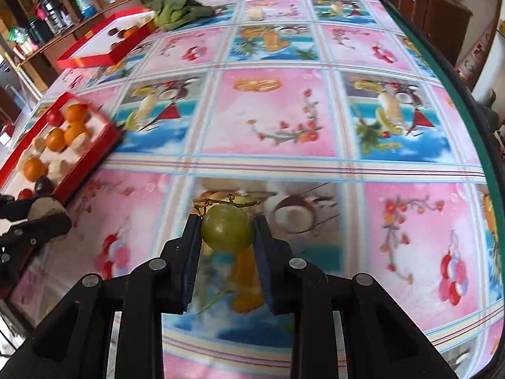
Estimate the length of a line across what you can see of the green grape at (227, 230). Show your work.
Real size: about 2.4 cm
Edges: (222, 252), (233, 206)
Apparent size = sqrt((233 - 222)^2 + (252 - 206)^2) = 47 px
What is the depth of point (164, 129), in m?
0.237
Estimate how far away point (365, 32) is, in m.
0.278
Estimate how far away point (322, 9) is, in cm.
34.6
